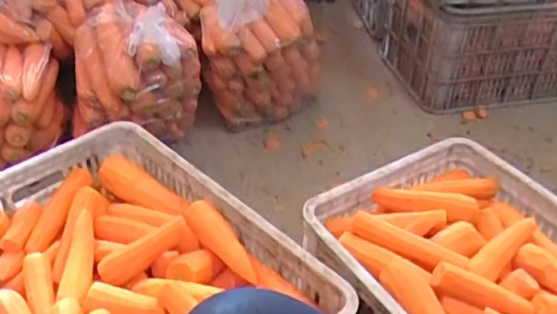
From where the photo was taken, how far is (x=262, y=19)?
1429 mm

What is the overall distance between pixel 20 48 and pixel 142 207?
637 mm

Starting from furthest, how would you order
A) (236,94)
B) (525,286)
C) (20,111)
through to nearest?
(236,94), (20,111), (525,286)

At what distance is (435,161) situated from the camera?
1.009 meters

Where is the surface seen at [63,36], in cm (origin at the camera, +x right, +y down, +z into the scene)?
(-49.4, -27.7, 138.2)

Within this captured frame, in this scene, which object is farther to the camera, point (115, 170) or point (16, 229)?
point (115, 170)

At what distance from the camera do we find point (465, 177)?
100.6 centimetres

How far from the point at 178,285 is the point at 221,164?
762 millimetres

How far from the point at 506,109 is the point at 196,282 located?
1.215m

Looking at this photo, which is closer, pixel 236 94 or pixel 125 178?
pixel 125 178

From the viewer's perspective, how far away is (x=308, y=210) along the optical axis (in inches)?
33.60

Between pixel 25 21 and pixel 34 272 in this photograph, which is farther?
pixel 25 21

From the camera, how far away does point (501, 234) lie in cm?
86.2

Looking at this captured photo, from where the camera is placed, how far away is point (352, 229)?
84.1cm

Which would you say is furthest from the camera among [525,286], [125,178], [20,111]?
[20,111]

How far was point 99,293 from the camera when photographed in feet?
2.532

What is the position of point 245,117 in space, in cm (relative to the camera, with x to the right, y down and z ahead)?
(-8.4, -9.9, 152.7)

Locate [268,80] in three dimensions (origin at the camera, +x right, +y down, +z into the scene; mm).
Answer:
(-25, -186, 1473)

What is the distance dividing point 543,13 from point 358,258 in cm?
102.9

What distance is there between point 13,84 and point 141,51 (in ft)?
0.872

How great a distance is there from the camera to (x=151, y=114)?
1343mm

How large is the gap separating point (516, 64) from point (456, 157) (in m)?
0.729

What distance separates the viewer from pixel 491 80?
1605mm
